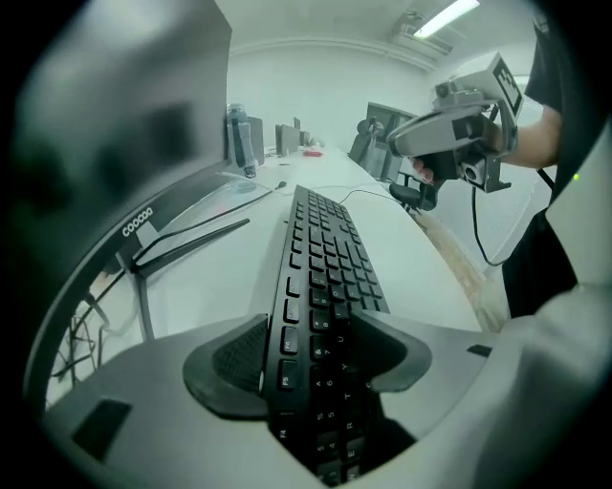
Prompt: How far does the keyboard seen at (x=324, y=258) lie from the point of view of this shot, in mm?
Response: 152 millimeters

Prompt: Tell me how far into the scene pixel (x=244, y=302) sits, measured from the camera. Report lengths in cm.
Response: 15.4 centimeters

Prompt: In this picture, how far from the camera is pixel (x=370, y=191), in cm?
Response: 46.8 centimeters

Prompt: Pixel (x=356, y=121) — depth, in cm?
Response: 237.5 centimeters

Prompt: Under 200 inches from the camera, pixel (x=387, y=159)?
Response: yes

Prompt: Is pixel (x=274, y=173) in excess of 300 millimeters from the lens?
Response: yes

